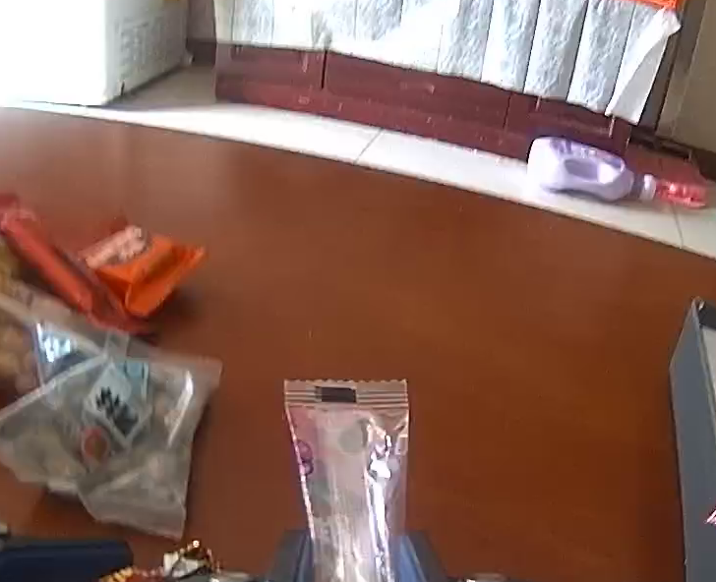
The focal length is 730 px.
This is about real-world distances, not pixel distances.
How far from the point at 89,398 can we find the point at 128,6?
1.987 m

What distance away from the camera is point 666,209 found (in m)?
1.804

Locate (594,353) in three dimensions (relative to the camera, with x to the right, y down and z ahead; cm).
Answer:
(11.8, 2.9, 35.1)

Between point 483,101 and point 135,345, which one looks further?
point 483,101

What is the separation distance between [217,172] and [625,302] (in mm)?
273

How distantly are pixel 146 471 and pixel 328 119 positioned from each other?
1.889 meters

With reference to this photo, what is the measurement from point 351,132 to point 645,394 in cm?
170.8

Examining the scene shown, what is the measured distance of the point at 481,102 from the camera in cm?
188.6

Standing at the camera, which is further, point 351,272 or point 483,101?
point 483,101

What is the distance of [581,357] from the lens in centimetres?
34.4

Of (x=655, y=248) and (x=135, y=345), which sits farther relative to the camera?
(x=655, y=248)

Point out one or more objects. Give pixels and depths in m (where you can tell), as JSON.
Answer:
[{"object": "clear sachet", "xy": [348, 452]}, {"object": "grey box", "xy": [697, 452], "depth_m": 0.263}, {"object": "candy", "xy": [181, 560]}]

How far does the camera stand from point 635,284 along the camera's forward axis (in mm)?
421

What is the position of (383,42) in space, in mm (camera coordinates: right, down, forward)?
(67, -664, 1877)

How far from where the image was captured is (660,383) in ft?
1.103

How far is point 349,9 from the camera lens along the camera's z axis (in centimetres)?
185.4

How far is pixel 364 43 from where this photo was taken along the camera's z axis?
189.1 cm

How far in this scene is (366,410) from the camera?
0.148m
